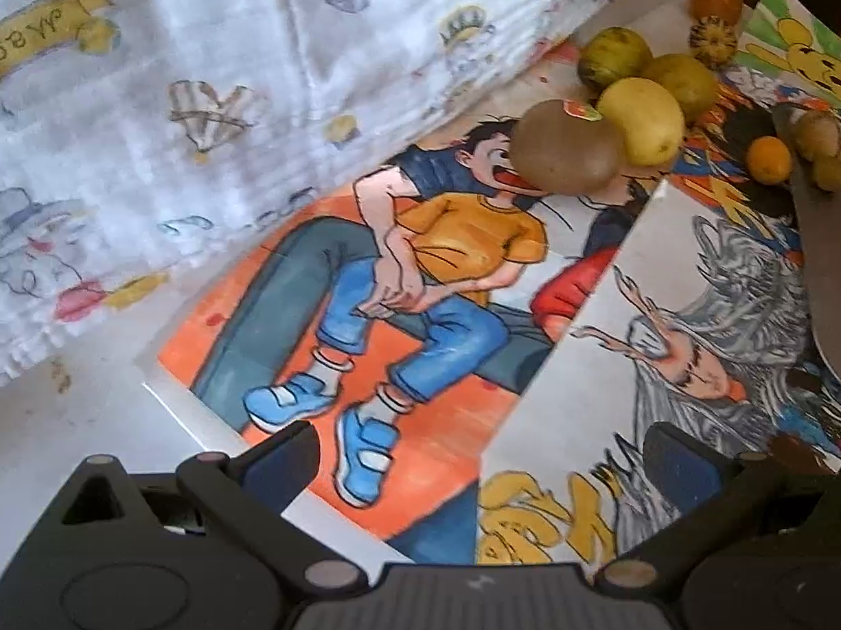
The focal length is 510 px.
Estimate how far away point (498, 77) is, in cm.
28.4
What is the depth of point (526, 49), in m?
0.29
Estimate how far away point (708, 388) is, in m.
0.21
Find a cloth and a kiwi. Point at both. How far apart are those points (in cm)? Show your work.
Cloth: at (185, 32), depth ≈ 12.2 cm
Kiwi: at (563, 149), depth ≈ 25.1 cm
Offset across the image ≈ 13.4 cm
Depth offset = 25.1 − 12.2 = 12.9 cm
Distance = √(offset across the image² + depth offset²) = √(13.4² + 12.9²) = 18.6 cm
